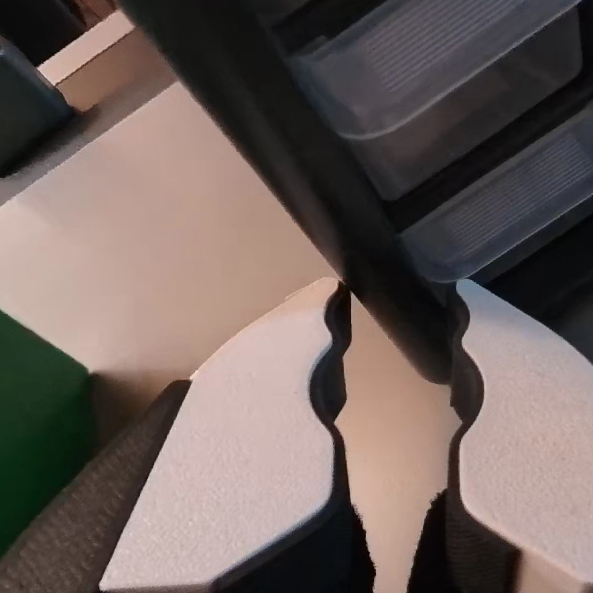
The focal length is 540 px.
Can you tell how far the point at (x=106, y=31) is from the camera? In centimeters, please.
Answer:
51.6 centimetres
Which is farther from the spot the photo was taken from, the point at (x=579, y=147) or the point at (x=227, y=42)?
Answer:
the point at (x=579, y=147)
From the camera's point of view, is the point at (x=191, y=82) more than 15 centimetres away? Write 1 for yes and 0 for no.
Answer:
0
Which sits closer to the camera, the point at (x=546, y=462) or the point at (x=42, y=472), in this frame?
Answer:
the point at (x=546, y=462)
